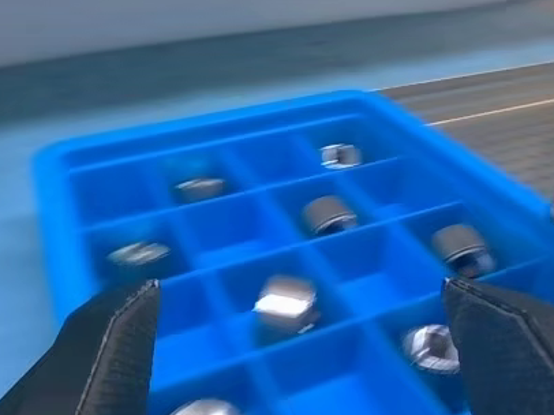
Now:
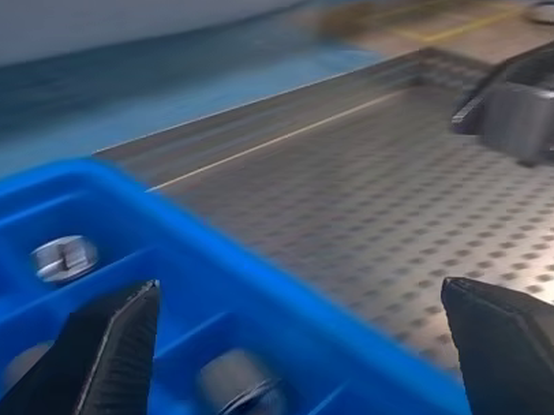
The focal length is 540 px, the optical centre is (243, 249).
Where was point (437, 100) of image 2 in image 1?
out of view
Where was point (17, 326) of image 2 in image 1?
[312, 186]
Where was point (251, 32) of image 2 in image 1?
[505, 14]
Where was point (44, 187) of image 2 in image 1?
[335, 104]
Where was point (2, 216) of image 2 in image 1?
[304, 119]
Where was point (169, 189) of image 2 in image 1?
hidden
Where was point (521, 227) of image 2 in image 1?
out of view
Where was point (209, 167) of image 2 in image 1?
[450, 120]
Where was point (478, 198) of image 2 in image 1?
out of view
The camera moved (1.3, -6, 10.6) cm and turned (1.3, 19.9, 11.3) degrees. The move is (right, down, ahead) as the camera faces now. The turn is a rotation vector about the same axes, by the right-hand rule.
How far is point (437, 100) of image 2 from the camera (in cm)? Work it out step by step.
Same point in image 1: out of view, so can't triangulate
Estimated depth ≈ 53.7 cm
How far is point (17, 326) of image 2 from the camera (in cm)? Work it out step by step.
Same point in image 1: (312, 186)
Lens distortion: small
With the camera's turn undone = (312, 186) rotated by (-1.3, -19.9, -11.3) degrees = (110, 204)
Shift in y = 204 - 326 = -122 px
Pixels from centre = 204 - 249 = -45 px
Depth = (focal length × move down - pixels from centre × move ahead) / shift = (540 × (-6) - (-45) × 10.6) / (-122) = (-3240 - (-477)) / (-122) = -2763 / (-122) = 22.6 cm
